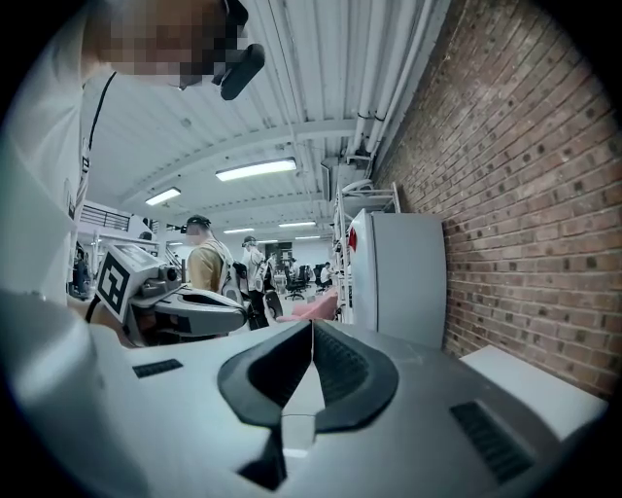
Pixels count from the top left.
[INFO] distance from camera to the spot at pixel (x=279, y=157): 2059 mm
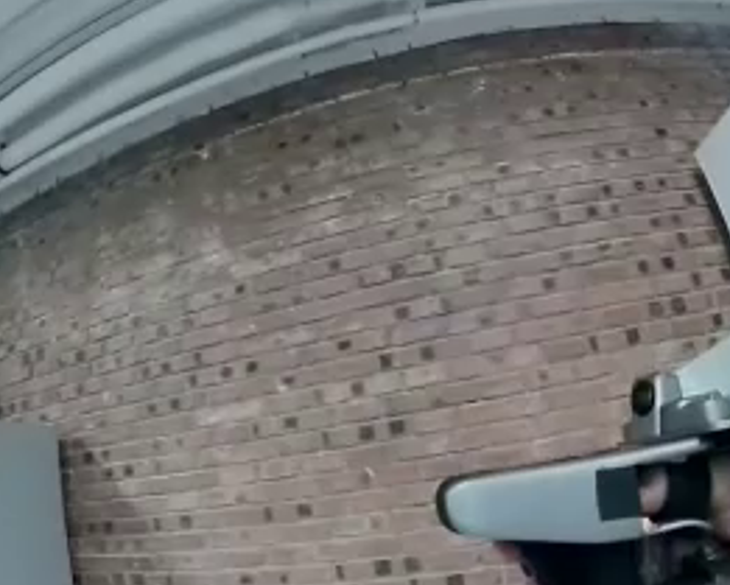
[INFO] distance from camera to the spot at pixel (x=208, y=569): 951 mm
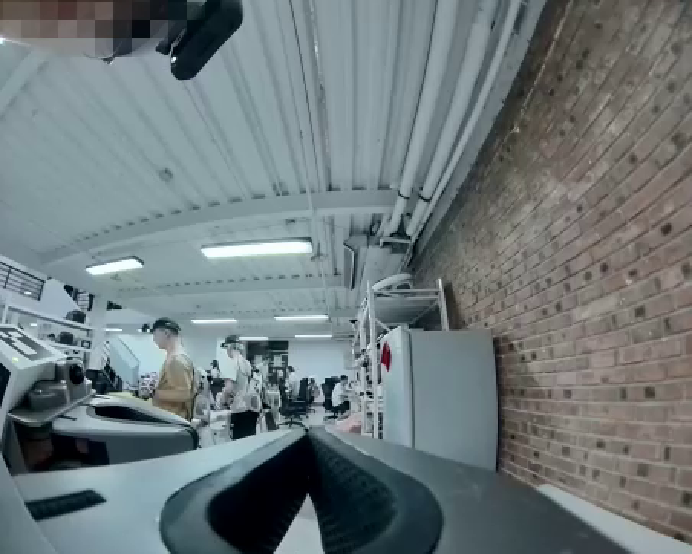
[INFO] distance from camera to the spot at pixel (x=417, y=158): 1395 mm
